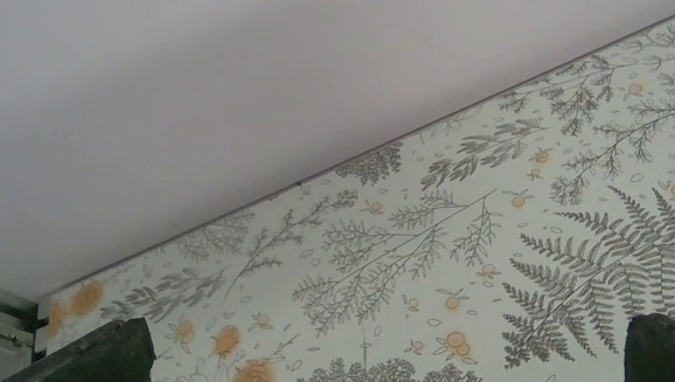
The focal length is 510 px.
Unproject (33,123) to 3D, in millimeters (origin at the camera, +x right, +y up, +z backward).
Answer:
(-195, 44, -337)

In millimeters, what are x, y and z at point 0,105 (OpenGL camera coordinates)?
(-206, 53, -322)

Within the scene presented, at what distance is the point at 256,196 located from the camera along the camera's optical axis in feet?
1.457

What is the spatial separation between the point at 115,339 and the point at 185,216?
362 mm

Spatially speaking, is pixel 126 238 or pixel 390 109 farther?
pixel 126 238

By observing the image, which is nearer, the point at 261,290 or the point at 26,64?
the point at 26,64

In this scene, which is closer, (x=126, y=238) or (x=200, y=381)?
(x=200, y=381)

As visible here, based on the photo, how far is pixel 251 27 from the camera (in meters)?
0.322

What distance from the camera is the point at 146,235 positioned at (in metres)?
0.445

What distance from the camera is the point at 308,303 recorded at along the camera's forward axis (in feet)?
1.217

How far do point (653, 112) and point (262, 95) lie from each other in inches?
11.45

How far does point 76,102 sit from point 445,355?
0.285 m

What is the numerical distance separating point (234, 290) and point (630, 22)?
39.0 cm

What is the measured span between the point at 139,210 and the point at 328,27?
0.216m

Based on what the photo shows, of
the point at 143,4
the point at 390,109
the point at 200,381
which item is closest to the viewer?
the point at 143,4

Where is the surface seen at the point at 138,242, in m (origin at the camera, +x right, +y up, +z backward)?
(-0.169, -0.043, -0.447)

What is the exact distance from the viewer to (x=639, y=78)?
0.376m

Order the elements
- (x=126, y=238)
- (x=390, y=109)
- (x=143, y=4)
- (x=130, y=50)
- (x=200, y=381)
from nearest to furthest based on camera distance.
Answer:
(x=143, y=4) < (x=130, y=50) < (x=200, y=381) < (x=390, y=109) < (x=126, y=238)

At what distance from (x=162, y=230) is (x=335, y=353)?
0.193 metres

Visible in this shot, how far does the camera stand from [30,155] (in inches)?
13.99

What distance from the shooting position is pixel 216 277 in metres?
0.408

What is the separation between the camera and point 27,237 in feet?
1.355

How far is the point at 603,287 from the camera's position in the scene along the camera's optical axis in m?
0.309
